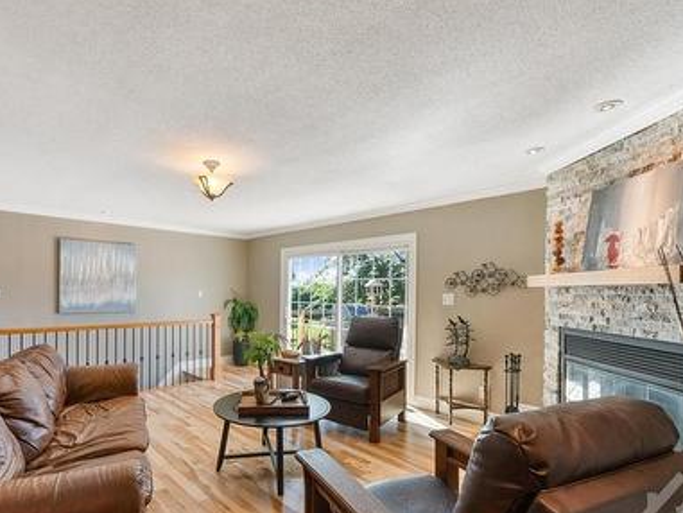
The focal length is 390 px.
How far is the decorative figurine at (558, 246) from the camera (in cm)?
303.1
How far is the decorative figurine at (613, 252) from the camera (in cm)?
246.3
